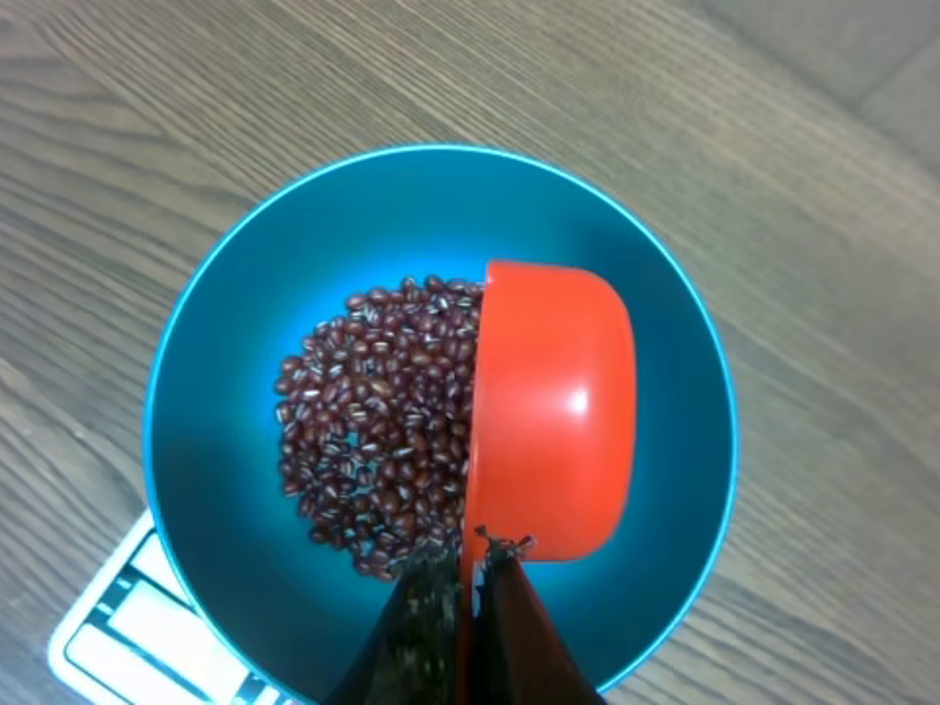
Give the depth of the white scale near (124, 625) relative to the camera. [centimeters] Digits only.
22.6
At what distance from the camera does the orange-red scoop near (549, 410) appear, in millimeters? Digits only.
113
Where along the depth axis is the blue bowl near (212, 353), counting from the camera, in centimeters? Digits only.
19.0
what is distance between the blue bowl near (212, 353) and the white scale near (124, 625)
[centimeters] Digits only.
11.5
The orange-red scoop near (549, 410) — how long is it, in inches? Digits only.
2.3
